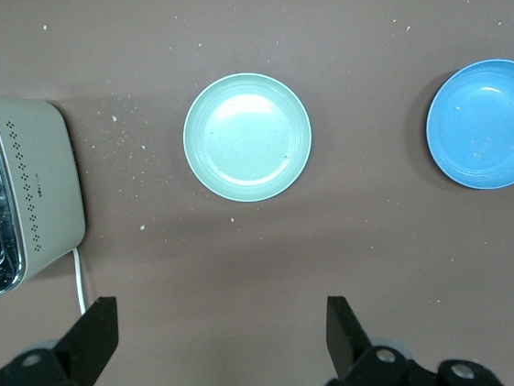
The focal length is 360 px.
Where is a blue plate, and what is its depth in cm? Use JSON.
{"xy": [482, 115], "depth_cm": 55.7}
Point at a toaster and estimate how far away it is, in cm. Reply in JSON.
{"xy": [14, 140], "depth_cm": 42.9}
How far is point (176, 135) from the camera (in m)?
0.573
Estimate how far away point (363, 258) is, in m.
0.593
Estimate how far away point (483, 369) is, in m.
0.094
